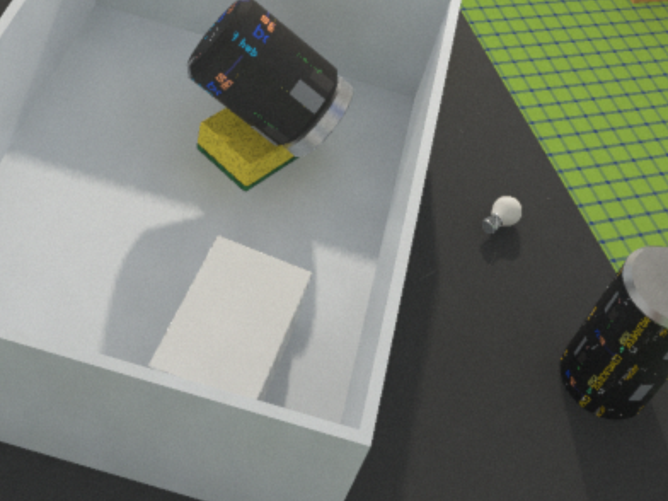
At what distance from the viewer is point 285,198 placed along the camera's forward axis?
0.799 metres

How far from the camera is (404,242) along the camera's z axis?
644 mm

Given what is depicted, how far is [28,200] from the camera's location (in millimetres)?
751

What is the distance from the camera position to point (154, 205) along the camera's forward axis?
0.771 m

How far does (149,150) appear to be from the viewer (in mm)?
800

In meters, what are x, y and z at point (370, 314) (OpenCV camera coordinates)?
(0.024, 0.042, 0.706)

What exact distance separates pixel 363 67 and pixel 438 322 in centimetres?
24.2

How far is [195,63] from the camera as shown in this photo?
2.370 ft

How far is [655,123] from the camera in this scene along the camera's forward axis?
2.176m

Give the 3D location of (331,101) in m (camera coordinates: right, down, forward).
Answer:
(-0.002, -0.106, 0.741)

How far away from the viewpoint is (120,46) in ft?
2.821
